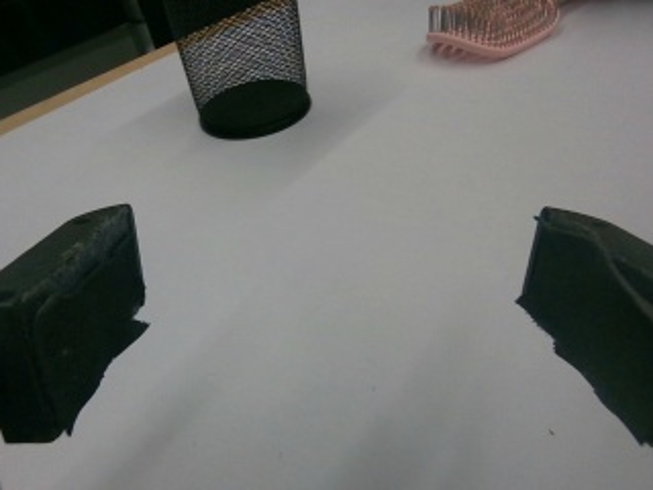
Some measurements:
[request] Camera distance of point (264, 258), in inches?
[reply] 8.3 inches
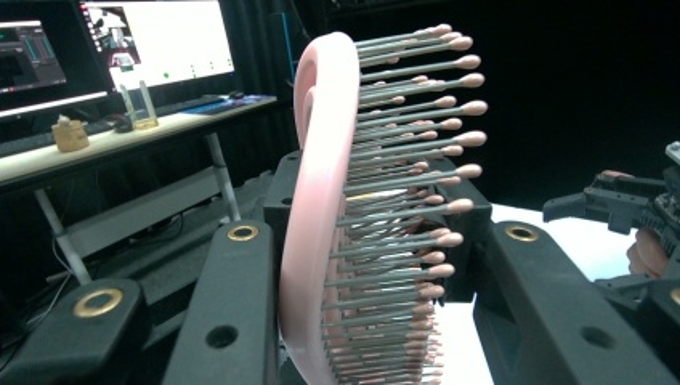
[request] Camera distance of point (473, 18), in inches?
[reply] 43.8 inches
